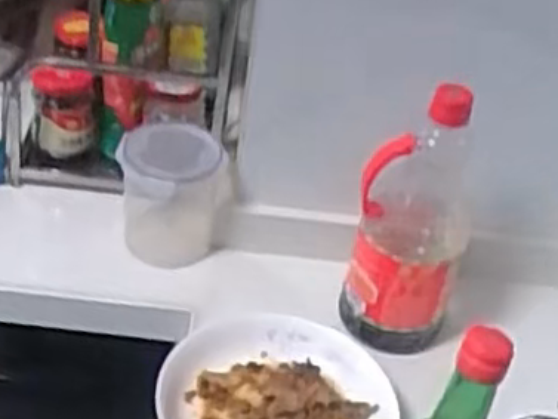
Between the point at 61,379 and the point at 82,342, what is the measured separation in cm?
8.6

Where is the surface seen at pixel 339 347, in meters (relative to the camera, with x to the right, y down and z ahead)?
(0.056, 0.129, 0.903)

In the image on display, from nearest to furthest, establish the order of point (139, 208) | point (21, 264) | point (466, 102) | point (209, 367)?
1. point (466, 102)
2. point (209, 367)
3. point (21, 264)
4. point (139, 208)

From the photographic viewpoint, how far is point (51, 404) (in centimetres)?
109.7

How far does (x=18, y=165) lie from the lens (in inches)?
43.00

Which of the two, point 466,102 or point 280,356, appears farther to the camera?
point 280,356

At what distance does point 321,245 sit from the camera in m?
1.033

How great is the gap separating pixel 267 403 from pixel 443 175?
0.831ft

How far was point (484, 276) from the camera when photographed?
1098 millimetres

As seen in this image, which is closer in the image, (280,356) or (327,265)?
(280,356)

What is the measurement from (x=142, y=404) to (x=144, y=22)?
0.422 metres

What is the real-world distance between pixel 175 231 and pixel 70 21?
34.3 cm

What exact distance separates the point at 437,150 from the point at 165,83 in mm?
322

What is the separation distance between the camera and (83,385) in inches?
41.91

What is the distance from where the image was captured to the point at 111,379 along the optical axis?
3.424ft

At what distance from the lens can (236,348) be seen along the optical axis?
35.14 inches

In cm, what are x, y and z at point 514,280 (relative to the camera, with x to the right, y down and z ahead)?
(25.1, 7.7, 105.4)

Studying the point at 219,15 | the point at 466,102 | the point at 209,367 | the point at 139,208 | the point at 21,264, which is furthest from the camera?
the point at 219,15

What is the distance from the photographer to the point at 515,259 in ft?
3.512

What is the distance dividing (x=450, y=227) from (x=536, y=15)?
14.16 inches

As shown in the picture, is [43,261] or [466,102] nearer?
[466,102]

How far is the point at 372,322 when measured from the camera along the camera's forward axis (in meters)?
0.919

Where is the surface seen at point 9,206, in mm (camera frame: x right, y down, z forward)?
(-298, -4, 1053)
